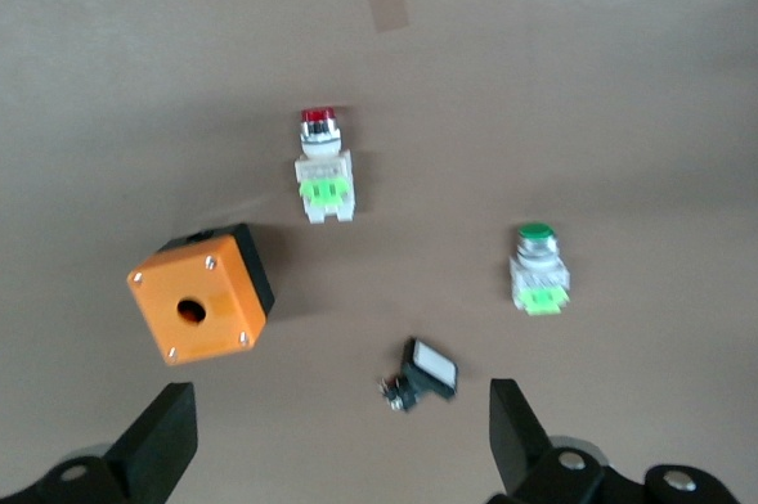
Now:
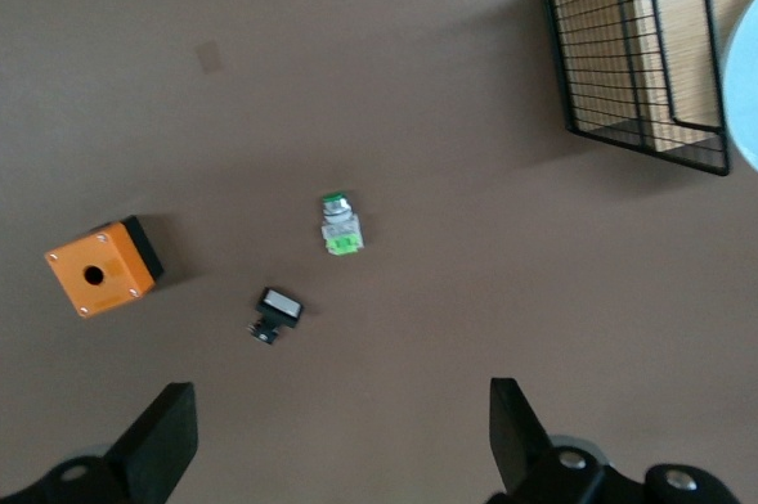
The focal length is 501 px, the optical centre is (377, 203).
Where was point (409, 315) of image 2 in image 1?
[601, 395]
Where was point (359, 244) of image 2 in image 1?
[564, 302]
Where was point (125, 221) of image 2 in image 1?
[234, 233]
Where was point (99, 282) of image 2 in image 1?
[199, 320]
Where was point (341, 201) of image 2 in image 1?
[548, 240]
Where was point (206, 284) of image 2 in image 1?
[330, 324]
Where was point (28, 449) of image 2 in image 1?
hidden
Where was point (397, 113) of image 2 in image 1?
[651, 118]
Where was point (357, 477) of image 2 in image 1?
out of view
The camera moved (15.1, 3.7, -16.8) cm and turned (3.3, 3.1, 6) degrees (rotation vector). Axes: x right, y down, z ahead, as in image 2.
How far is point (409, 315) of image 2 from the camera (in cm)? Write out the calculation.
In image 1: (601, 395)
Lens distortion: small
Corrected for the turn = (601, 395) rotated by (-3.3, -3.1, -6) degrees = (594, 400)
Parallax in x = 594 - 409 = 185 px
Pixels from centre = 594 - 377 = 217 px
Depth = (focal length * move right - pixels from centre * move ahead) / parallax = (501 * 15.1 - 217 * (-16.8)) / 185 = (7565.1 - (-3645.6)) / 185 = 11210.7 / 185 = 60.6 cm
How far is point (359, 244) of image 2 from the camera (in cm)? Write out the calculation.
In image 1: (564, 302)
Lens distortion: small
Corrected for the turn = (564, 302) rotated by (-3.3, -3.1, -6) degrees = (546, 311)
Parallax in x = 546 - 359 = 187 px
Pixels from centre = 546 - 377 = 169 px
Depth = (focal length * move right - pixels from centre * move ahead) / parallax = (501 * 15.1 - 169 * (-16.8)) / 187 = (7565.1 - (-2839.2)) / 187 = 10404.3 / 187 = 55.6 cm
